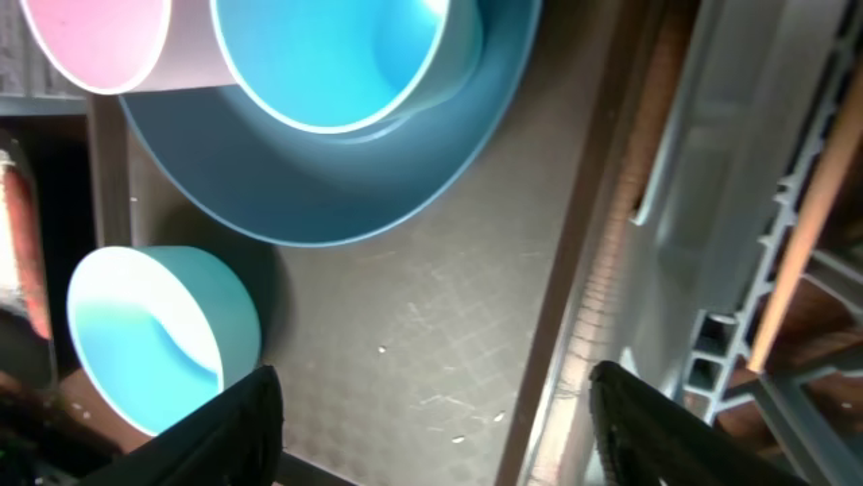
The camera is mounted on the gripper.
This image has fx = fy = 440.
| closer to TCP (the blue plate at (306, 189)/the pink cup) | The blue plate. |
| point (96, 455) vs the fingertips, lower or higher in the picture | Lower. |
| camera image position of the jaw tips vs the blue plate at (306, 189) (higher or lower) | Lower. |
